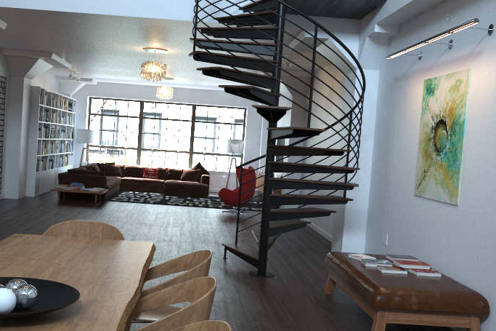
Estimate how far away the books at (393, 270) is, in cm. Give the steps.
Opposite edges: (376, 269), (407, 271)
Real size ≈ 26.7 cm
Apparent size = √((407 - 376)² + (271 - 269)²) = 31 px
Focal length ≈ 640 px
Distance from the camera = focal length × real size / apparent size = 640 × 26.7 / 31 = 551.2 cm
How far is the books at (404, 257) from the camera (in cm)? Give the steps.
Opposite edges: (385, 257), (417, 258)
Real size ≈ 30.6 cm
Apparent size = √((417 - 385)² + (258 - 257)²) = 32 px
Distance from the camera = focal length × real size / apparent size = 640 × 30.6 / 32 = 612.0 cm
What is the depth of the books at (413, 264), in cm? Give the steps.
Opposite edges: (393, 263), (429, 265)
Real size ≈ 34.0 cm
Apparent size = √((429 - 393)² + (265 - 263)²) = 36 px
Distance from the camera = focal length × real size / apparent size = 640 × 34.0 / 36 = 604.4 cm
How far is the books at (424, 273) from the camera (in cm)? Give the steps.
Opposite edges: (408, 272), (441, 273)
Real size ≈ 28.5 cm
Apparent size = √((441 - 408)² + (273 - 272)²) = 33 px
Distance from the camera = focal length × real size / apparent size = 640 × 28.5 / 33 = 552.7 cm
